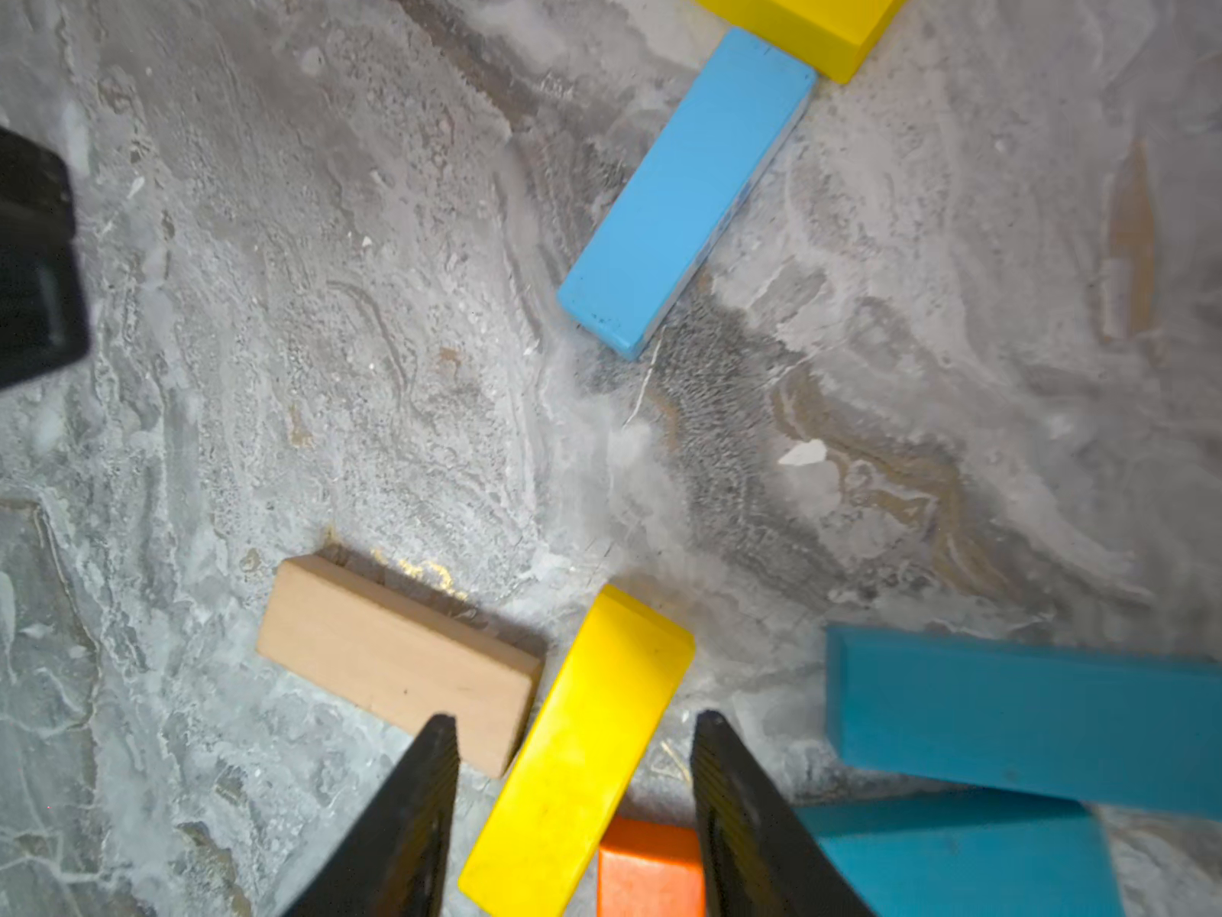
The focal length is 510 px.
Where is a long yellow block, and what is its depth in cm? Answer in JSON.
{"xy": [612, 692], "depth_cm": 14.0}
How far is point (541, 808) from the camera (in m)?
0.143
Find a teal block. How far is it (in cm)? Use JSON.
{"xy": [978, 851], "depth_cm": 12.2}
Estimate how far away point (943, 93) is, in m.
0.145
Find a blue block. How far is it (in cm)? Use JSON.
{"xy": [744, 103], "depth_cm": 14.2}
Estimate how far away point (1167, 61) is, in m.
0.134
